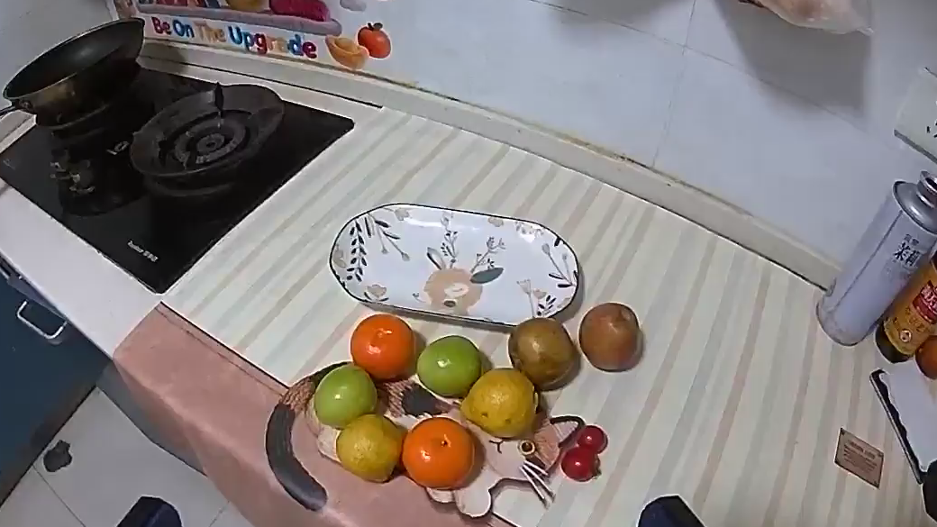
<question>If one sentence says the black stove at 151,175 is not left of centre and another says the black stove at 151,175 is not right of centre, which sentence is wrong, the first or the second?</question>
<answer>the first</answer>
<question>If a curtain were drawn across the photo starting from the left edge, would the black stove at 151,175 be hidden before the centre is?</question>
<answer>yes</answer>
